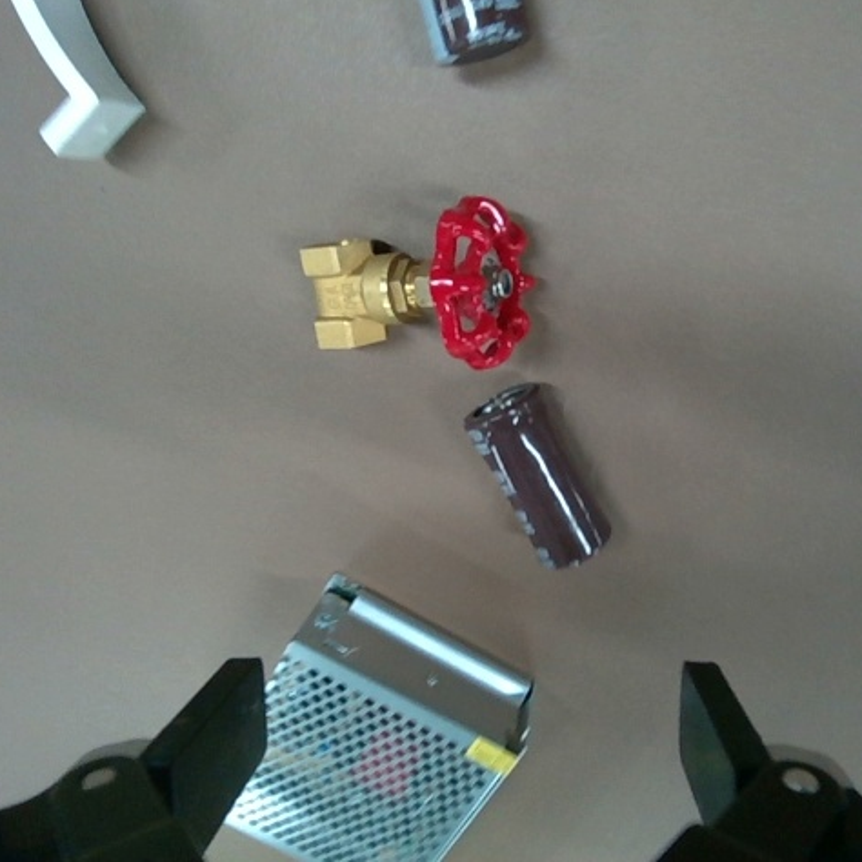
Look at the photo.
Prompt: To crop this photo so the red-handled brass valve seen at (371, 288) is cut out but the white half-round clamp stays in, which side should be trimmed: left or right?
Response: right

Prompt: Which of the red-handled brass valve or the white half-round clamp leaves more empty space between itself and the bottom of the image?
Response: the white half-round clamp

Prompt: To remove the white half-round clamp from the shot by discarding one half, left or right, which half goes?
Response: left

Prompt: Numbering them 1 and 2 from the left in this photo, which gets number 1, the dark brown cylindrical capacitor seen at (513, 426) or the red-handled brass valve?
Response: the red-handled brass valve

